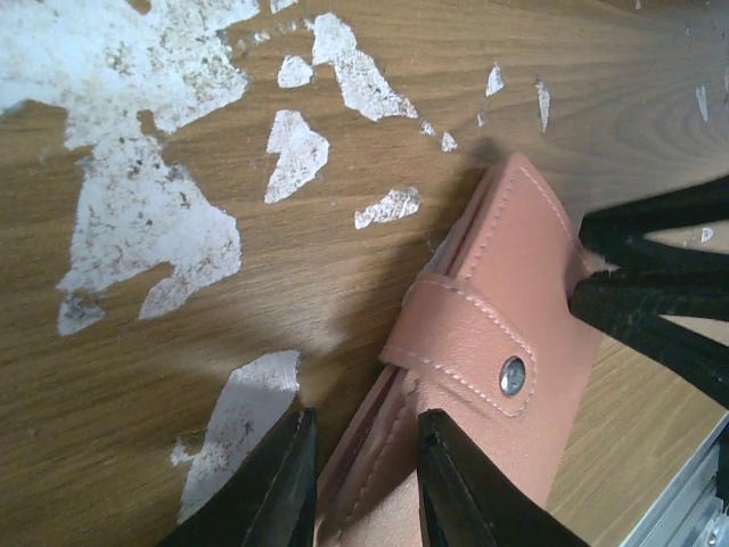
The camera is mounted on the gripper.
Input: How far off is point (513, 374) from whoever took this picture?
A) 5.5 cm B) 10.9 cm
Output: B)
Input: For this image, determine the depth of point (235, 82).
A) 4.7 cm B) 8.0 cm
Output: B)
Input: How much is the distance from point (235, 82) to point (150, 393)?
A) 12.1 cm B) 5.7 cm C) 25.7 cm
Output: B)
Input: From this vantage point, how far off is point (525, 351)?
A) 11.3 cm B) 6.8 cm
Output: A)
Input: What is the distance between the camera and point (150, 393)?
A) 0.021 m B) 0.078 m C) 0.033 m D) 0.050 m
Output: B)
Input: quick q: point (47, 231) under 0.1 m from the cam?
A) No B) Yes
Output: B)
